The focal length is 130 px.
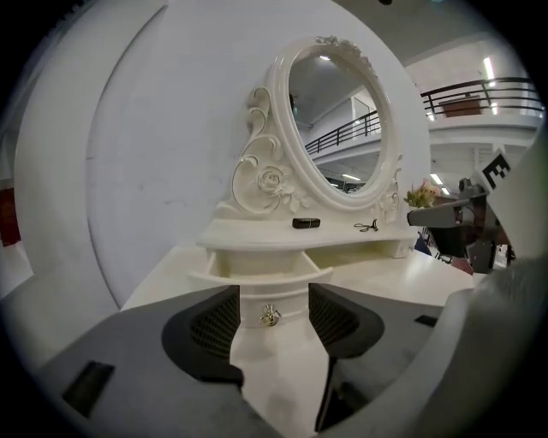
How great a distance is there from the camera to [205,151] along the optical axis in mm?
272

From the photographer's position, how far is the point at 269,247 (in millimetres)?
180

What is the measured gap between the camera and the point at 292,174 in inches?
12.02

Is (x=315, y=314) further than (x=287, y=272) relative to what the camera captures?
No

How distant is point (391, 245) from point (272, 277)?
44.3cm

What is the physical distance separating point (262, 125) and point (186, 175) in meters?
0.22

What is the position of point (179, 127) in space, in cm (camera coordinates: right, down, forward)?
(-23.8, -22.9, 23.8)

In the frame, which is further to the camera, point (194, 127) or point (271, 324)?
point (194, 127)

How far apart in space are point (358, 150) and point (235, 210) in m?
4.67

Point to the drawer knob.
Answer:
(270, 316)

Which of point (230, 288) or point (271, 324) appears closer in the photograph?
point (230, 288)

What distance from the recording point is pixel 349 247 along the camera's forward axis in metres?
0.39

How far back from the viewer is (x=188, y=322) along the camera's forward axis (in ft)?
0.13

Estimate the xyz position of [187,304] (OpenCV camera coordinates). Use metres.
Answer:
(-0.047, 0.046, 0.055)

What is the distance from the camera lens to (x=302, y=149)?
28.3 centimetres

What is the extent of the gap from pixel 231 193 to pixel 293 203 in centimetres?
15.1

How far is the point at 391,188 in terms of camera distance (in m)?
0.41

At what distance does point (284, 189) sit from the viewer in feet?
1.01
